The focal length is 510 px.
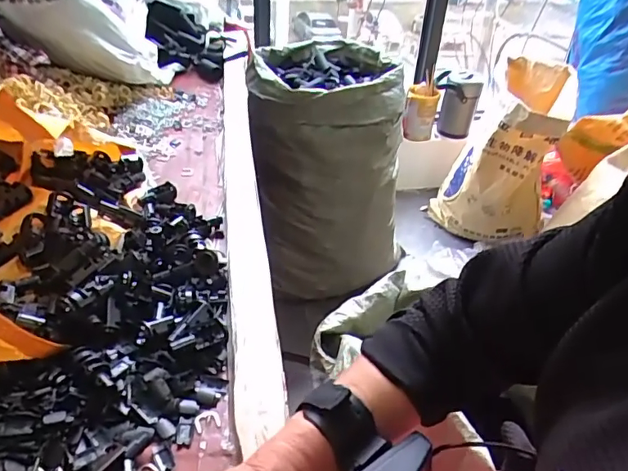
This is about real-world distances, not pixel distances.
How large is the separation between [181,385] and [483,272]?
276mm

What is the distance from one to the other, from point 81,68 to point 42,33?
83 mm

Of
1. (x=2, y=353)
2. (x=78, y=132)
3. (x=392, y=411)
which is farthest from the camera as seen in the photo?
(x=78, y=132)

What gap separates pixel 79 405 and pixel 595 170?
144.3 cm

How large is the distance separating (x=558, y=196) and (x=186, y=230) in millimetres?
1720

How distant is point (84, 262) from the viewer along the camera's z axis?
0.506 metres

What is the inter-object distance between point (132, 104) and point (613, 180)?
125.6 centimetres

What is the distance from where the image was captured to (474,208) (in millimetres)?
1646

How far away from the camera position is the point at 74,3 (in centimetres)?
91.3

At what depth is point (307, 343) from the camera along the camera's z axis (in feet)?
4.966

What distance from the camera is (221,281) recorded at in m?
0.549

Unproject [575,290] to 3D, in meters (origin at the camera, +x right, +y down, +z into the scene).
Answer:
(0.145, 0.031, 0.281)

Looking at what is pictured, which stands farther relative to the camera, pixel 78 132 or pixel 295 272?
pixel 295 272

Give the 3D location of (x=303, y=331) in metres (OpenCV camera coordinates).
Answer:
(-0.031, 0.290, 1.529)

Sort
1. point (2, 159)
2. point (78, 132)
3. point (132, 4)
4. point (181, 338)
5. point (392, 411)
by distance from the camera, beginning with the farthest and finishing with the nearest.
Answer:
point (132, 4)
point (2, 159)
point (78, 132)
point (181, 338)
point (392, 411)

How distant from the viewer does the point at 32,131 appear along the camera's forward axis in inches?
17.63

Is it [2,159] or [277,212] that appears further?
[277,212]

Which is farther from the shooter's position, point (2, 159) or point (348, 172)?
point (348, 172)

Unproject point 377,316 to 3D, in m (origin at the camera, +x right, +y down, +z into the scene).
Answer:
(0.095, 0.121, 0.761)

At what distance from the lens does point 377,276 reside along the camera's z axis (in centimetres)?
154.0

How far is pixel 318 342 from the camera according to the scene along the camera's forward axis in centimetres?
71.7

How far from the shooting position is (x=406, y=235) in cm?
182.9

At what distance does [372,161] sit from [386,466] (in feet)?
3.070
